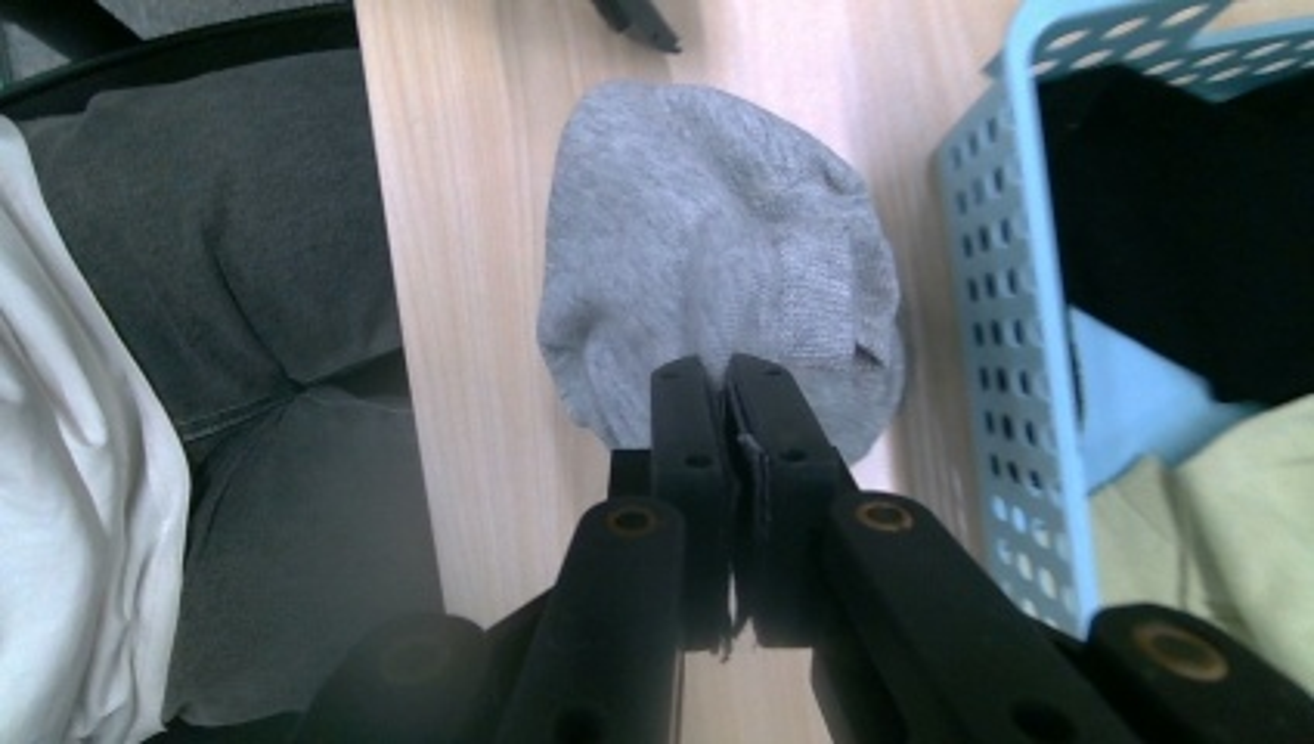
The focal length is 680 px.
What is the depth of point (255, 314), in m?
0.364
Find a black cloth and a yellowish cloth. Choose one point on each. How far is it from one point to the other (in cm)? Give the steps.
Black cloth: pixel (1179, 168), depth ≈ 23.3 cm
Yellowish cloth: pixel (1207, 525), depth ≈ 22.7 cm
Offset in the image plane ≈ 12.3 cm
Depth offset = 23.3 - 22.7 = 0.6 cm
Distance = √(offset in the image plane² + depth offset²) = √(12.3² + 0.6²) = 12.3 cm
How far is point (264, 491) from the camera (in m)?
0.363
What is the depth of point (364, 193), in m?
0.357
